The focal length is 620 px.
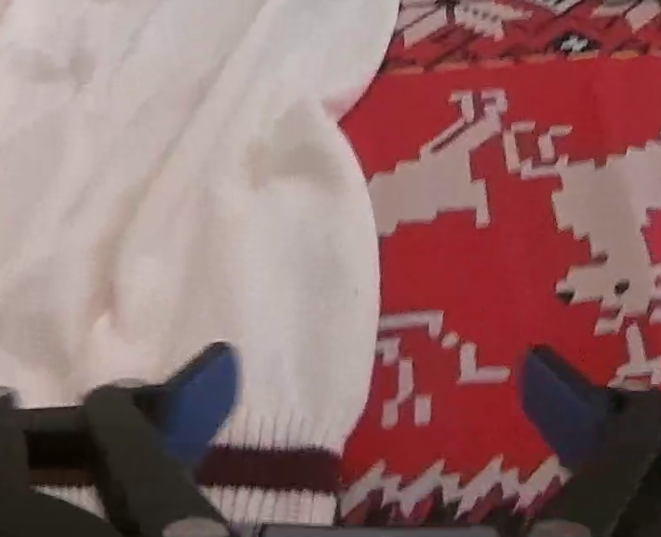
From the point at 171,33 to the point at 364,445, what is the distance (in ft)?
0.94

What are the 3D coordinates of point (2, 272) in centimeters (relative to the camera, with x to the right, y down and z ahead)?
(-16.2, 0.5, 27.6)

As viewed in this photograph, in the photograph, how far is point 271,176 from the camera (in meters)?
0.27

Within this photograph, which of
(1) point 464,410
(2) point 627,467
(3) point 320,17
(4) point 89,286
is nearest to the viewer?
(2) point 627,467

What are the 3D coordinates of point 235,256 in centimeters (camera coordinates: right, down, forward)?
(-3.9, -0.5, 25.2)

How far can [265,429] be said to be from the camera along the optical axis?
0.21 m

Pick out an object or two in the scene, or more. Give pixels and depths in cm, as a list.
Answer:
- white knitted V-neck vest [137, 122]: 31.9 cm
- red patterned blanket [656, 172]: 23.8 cm

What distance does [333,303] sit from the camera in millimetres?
231

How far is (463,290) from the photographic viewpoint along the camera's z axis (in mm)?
229

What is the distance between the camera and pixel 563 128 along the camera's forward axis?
26.4 centimetres

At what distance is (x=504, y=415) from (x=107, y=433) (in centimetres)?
15.1

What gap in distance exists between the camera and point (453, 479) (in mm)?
189

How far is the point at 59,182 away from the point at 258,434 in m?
0.18

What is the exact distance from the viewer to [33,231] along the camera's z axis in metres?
0.29

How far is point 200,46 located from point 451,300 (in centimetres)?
22.6

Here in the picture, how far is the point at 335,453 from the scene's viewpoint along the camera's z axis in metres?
0.20

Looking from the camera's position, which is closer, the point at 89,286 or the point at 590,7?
the point at 89,286

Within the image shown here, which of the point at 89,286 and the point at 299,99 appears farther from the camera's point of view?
the point at 299,99
